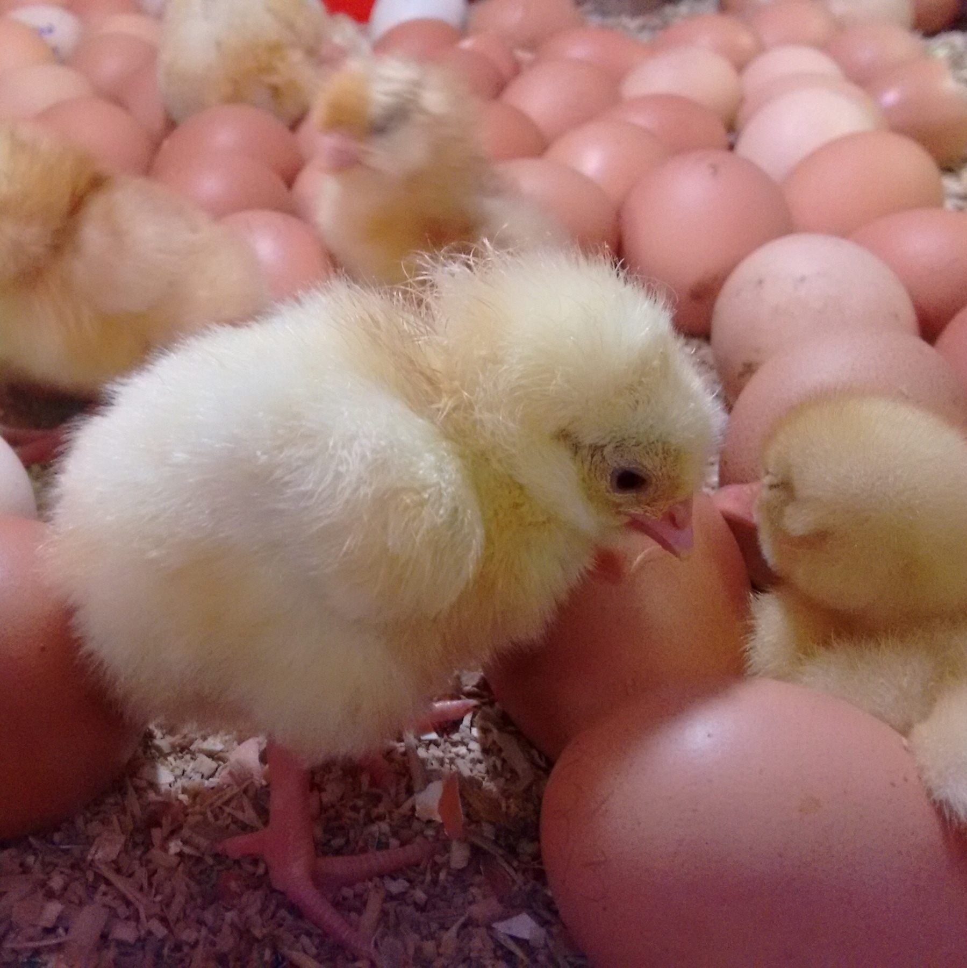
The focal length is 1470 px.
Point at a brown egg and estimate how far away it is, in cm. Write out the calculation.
Pixel: (630, 635)
Edge pixels: (512, 716), (740, 560)
Size in the image = sqrt((740 - 512)**2 + (716 - 560)**2) = 276 px
Actual size ~ 4.2 cm
Distance from the camera = focal length * actual size / size in the image = 1470 * 4.2 / 276 = 22.4 cm
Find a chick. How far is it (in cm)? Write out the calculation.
Pixel: (368, 508)
Edge pixels: (101, 668), (668, 324)
Size in the image = sqrt((668 - 101)**2 + (668 - 324)**2) = 663 px
Actual size ~ 9.1 cm
Distance from the camera = focal length * actual size / size in the image = 1470 * 9.1 / 663 = 20.2 cm
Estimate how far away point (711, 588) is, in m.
0.23
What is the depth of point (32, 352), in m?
0.28
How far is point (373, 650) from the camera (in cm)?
20.3
